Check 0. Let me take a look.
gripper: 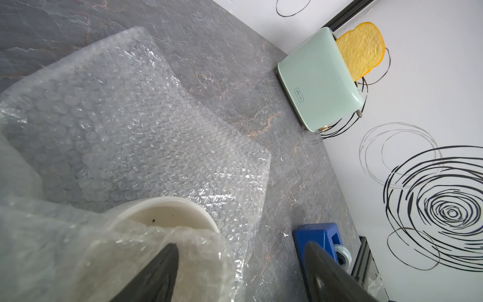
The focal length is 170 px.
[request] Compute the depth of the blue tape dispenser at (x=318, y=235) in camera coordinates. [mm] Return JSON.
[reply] {"answer_mm": 311}
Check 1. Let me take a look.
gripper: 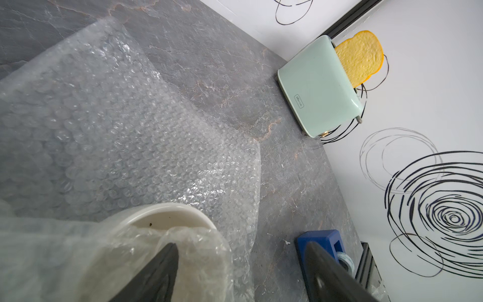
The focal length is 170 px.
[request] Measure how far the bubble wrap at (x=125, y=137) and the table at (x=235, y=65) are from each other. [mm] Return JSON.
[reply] {"answer_mm": 292}
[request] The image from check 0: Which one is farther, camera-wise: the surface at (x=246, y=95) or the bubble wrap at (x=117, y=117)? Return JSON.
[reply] {"answer": "surface at (x=246, y=95)"}
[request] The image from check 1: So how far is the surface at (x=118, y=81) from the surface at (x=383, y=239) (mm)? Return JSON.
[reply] {"answer_mm": 797}
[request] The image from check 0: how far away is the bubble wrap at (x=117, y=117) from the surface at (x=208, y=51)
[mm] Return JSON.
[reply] {"answer_mm": 216}
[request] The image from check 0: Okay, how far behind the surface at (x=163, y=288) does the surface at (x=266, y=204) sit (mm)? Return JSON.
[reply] {"answer_mm": 229}
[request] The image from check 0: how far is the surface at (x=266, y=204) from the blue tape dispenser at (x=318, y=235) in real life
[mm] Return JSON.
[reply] {"answer_mm": 111}
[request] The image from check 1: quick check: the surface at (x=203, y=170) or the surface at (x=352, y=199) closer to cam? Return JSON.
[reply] {"answer": "surface at (x=203, y=170)"}
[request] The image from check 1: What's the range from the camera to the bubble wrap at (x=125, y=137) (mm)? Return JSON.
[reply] {"answer_mm": 180}
